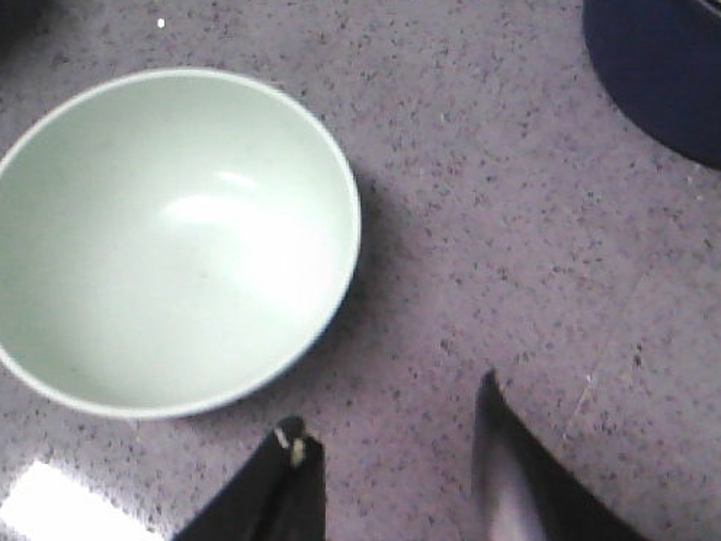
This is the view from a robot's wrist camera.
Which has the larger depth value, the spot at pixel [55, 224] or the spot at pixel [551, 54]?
The spot at pixel [551, 54] is the more distant one.
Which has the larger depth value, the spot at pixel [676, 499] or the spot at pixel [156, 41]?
The spot at pixel [156, 41] is the more distant one.
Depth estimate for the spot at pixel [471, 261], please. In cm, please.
Looks like 29.8 cm.
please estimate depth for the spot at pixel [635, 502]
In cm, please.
Depth: 26.1 cm.
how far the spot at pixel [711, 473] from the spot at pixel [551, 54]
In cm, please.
Around 19.4 cm.
